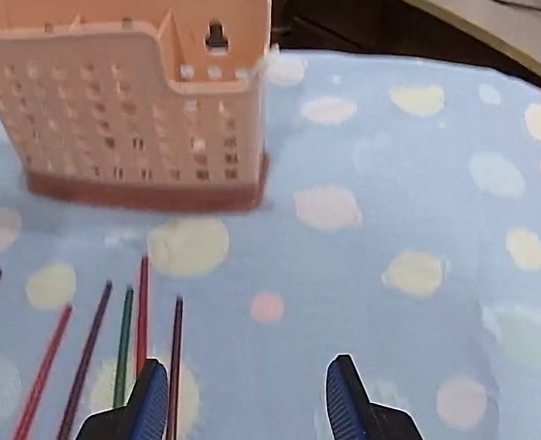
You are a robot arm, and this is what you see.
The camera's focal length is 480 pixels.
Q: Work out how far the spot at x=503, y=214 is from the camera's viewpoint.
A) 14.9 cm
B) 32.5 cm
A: B) 32.5 cm
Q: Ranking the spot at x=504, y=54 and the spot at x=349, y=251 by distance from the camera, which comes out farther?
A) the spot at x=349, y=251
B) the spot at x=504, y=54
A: B) the spot at x=504, y=54
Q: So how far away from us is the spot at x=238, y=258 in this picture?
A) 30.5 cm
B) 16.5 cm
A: A) 30.5 cm
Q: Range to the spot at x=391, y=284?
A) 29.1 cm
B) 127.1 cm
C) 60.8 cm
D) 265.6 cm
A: A) 29.1 cm
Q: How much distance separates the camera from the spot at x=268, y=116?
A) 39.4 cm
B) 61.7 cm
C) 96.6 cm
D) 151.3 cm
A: A) 39.4 cm
